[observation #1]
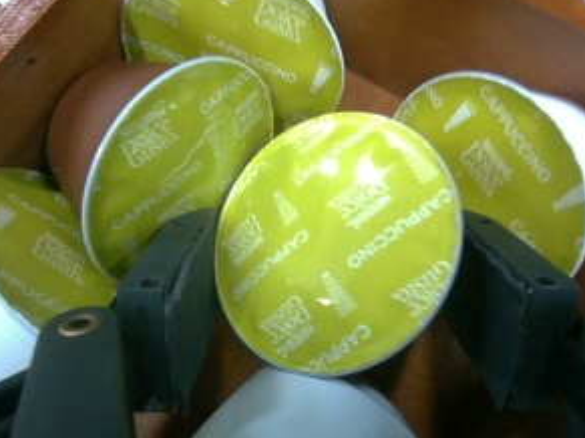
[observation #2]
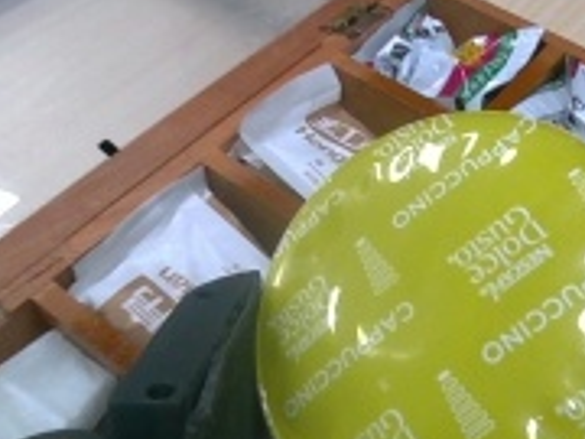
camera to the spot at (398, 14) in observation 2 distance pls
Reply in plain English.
The distance from the camera to the spot at (398, 14) in observation 2 is 27.6cm.

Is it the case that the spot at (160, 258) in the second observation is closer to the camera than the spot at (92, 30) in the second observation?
yes

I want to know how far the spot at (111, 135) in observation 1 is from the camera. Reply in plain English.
The spot at (111, 135) in observation 1 is at a depth of 7.5cm.

